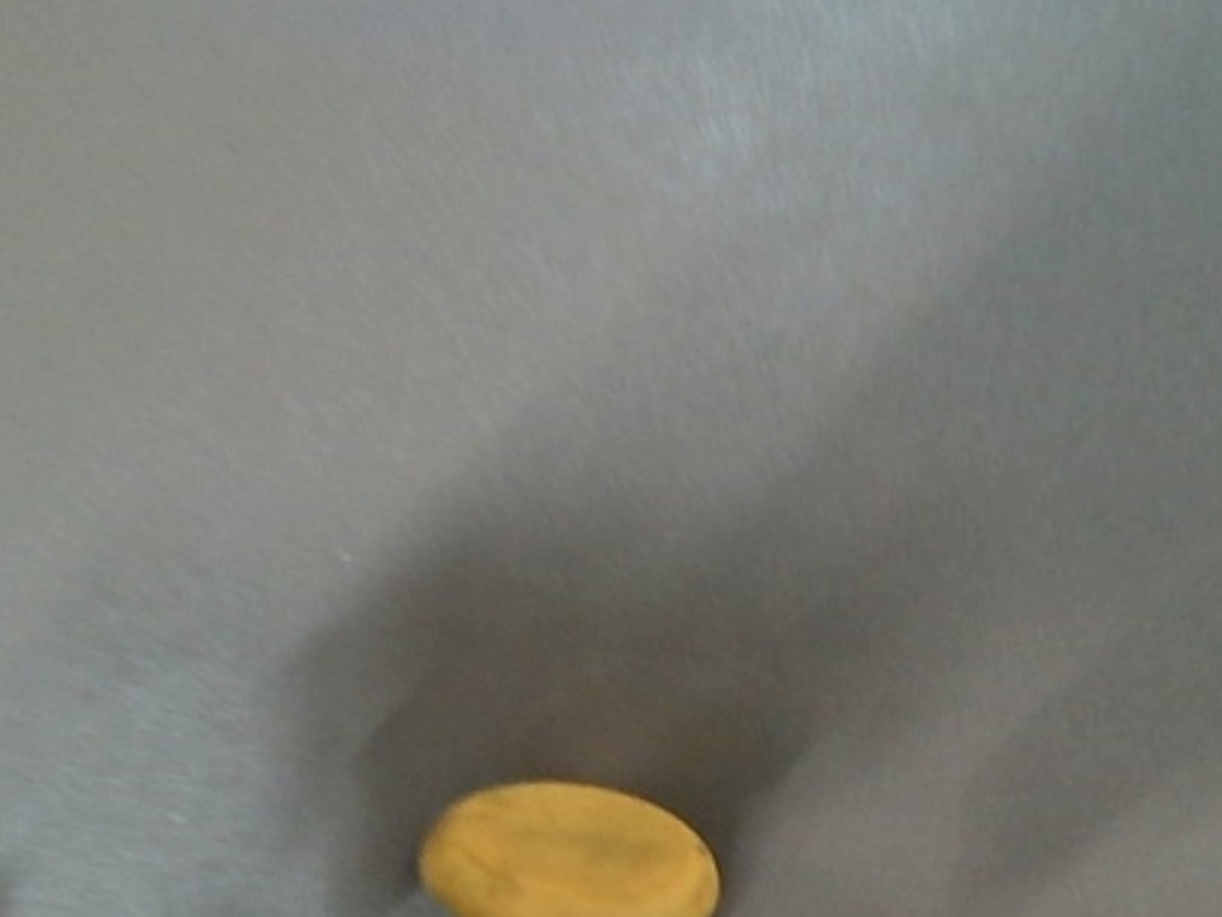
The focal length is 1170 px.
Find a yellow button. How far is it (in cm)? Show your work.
Position in the image: (562, 873)
Edge pixels: (420, 871), (716, 871)
Size in the image = 716 - 420 = 296 px
Actual size ≈ 3.8 cm
Distance = focal length * actual size / size in the image = 1170 * 3.8 / 296 = 15.0 cm
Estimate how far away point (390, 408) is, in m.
0.163
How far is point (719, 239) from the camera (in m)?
0.158
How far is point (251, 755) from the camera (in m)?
0.171
